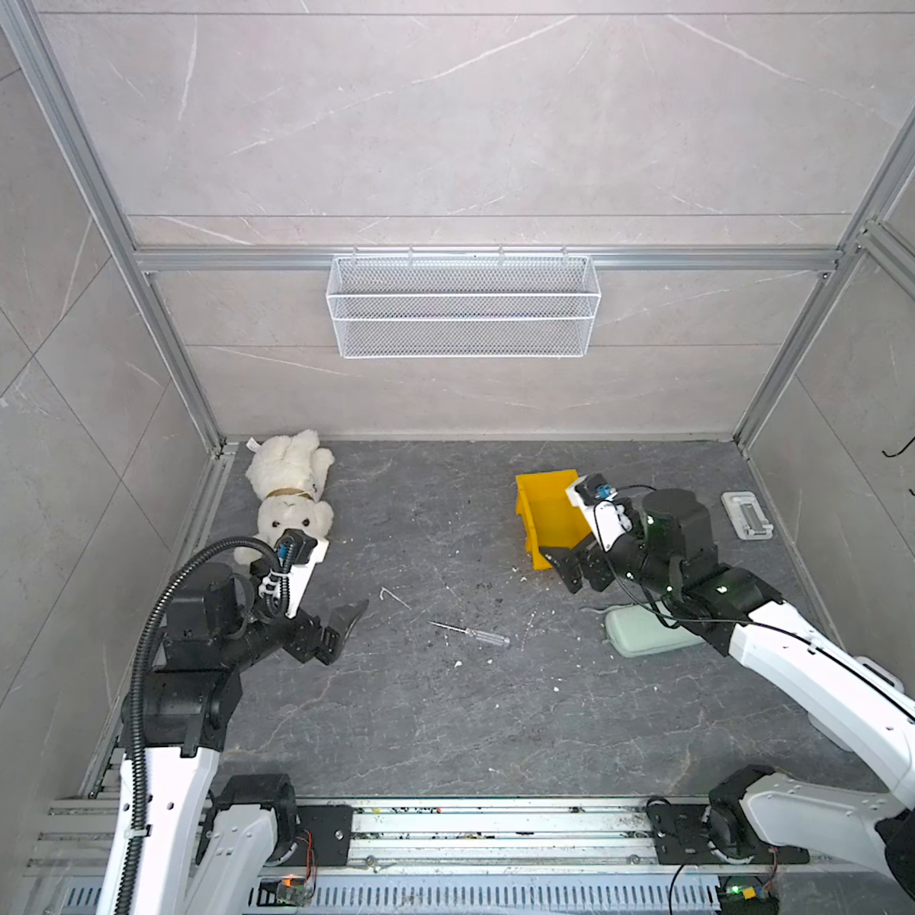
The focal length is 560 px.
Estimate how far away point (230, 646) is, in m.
0.553
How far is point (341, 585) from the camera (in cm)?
100.6
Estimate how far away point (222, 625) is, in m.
0.533
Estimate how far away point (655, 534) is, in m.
0.611
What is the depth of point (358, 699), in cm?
87.6
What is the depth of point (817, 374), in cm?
104.9
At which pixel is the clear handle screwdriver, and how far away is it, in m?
(483, 635), 0.928 m
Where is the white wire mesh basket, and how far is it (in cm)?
(550, 321), 101.1 cm
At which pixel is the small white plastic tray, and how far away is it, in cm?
(743, 508), 109.9 cm
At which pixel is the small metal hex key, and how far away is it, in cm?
(396, 597), 98.8 cm
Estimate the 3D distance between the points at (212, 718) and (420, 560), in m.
0.578
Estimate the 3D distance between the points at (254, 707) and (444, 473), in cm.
56.5
